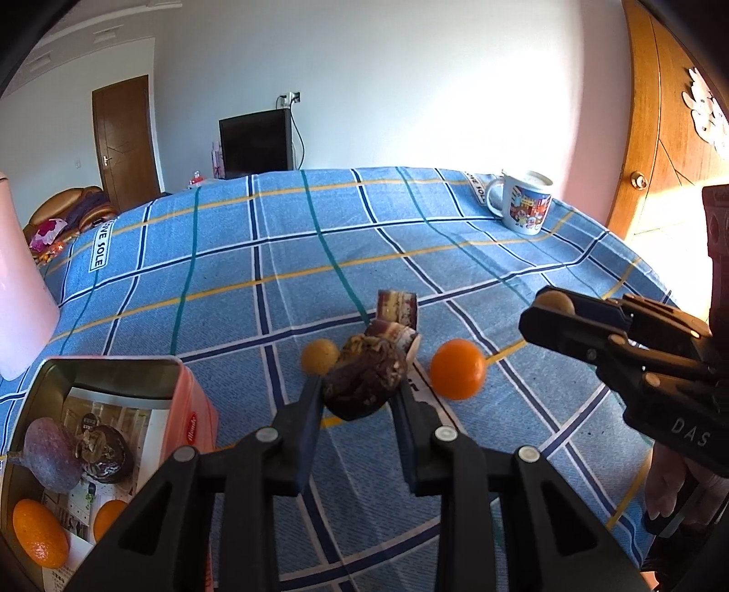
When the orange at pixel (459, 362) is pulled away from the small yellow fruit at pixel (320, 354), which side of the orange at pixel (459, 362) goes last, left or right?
left
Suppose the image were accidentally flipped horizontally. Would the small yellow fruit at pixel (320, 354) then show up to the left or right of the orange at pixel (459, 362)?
right
